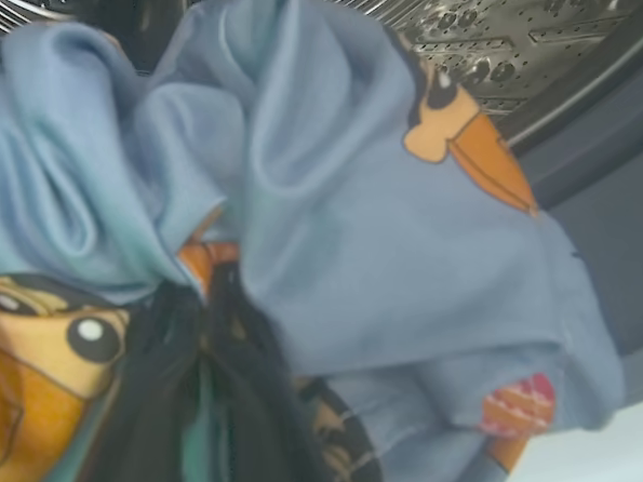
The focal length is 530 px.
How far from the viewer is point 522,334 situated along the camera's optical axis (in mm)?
84

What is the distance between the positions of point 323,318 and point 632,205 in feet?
0.333

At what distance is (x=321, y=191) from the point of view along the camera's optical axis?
0.078 m

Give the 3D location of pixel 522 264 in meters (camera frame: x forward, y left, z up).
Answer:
(0.083, -0.028, -0.003)

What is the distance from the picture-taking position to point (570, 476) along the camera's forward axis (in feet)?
0.630

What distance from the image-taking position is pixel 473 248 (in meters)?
0.081

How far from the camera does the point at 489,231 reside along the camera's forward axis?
0.271 feet

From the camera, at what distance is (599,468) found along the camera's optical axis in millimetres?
189

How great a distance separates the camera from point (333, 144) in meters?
0.081

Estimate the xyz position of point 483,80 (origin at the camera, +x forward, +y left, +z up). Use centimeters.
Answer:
(34.0, -9.8, 9.9)

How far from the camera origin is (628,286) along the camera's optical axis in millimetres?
139

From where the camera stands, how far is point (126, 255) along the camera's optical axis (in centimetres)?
8.0

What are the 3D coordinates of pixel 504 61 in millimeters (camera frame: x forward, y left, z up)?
(333, -109, 108)
